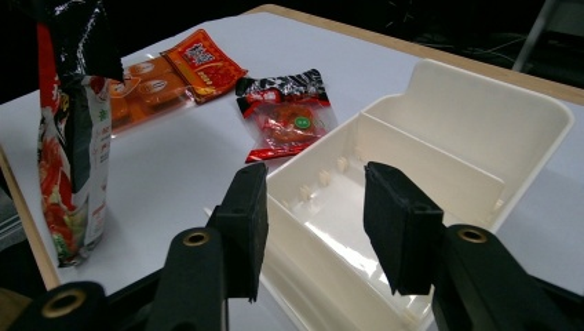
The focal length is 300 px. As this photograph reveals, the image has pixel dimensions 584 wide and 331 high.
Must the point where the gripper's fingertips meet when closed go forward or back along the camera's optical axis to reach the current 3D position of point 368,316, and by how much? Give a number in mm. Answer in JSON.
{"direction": "forward", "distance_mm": 63}

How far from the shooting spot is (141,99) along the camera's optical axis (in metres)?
0.399

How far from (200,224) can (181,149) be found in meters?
0.113

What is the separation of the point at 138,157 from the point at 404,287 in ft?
1.122

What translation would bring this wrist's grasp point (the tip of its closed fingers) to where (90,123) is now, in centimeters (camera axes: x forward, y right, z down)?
(7.2, -13.4, -3.5)

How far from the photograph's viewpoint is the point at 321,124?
33.5 cm

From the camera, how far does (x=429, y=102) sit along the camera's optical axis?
28.0cm

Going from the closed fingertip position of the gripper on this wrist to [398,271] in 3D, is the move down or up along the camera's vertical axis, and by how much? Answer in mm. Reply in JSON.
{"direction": "down", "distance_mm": 18}

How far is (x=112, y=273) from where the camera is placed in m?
0.249

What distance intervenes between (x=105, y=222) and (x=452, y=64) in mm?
501

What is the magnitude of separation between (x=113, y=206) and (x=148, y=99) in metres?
0.162

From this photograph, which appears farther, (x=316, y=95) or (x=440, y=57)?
(x=440, y=57)

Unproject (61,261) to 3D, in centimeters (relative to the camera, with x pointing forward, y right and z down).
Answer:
(24.0, -18.6, 7.7)

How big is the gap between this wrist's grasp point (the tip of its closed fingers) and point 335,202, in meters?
0.167

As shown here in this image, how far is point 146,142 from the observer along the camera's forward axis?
0.362 meters

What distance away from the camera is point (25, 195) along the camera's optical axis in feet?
1.046

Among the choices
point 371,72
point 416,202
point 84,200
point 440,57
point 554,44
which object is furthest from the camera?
point 554,44

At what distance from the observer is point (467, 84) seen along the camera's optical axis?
0.249 meters

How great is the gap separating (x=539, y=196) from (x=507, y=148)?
6.2cm

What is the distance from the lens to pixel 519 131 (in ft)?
0.769

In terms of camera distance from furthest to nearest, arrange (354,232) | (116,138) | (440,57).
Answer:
(440,57)
(116,138)
(354,232)

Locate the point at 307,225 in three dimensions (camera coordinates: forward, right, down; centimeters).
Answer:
(26.0, 1.5, 5.1)

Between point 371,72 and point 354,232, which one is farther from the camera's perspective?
point 371,72

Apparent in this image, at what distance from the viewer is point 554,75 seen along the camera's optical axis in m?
1.509

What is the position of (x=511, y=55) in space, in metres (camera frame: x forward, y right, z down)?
(1.648, 1.228, -0.615)

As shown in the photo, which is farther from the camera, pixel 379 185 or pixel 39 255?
pixel 39 255

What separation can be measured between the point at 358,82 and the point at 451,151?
6.90 inches
